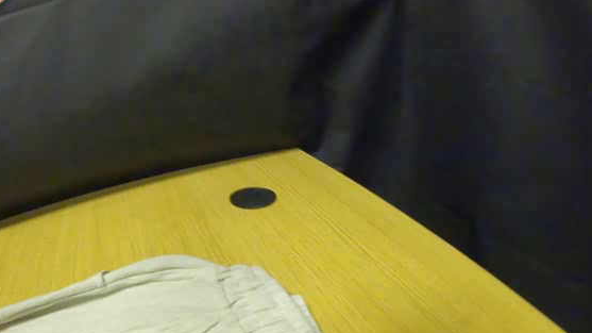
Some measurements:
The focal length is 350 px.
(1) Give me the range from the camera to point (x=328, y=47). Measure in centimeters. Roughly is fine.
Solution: 52 centimeters
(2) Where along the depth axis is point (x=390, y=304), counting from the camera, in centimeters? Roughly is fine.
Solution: 23 centimeters
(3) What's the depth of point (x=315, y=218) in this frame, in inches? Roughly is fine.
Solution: 14 inches
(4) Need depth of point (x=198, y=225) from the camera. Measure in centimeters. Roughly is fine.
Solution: 33 centimeters
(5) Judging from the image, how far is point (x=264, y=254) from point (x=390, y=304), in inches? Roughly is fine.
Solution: 5 inches
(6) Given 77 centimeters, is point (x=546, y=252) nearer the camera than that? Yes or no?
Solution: yes
